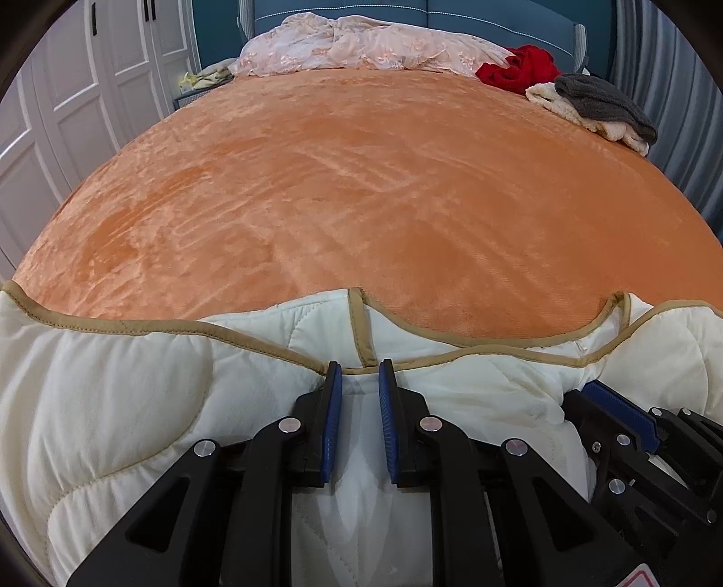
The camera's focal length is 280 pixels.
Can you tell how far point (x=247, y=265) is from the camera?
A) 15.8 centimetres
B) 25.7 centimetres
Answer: A
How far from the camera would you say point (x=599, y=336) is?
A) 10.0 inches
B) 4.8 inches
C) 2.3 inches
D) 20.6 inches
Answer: B
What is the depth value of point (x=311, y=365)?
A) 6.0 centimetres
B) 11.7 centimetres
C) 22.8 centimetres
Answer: B
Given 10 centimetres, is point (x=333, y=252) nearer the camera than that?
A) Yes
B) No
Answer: B
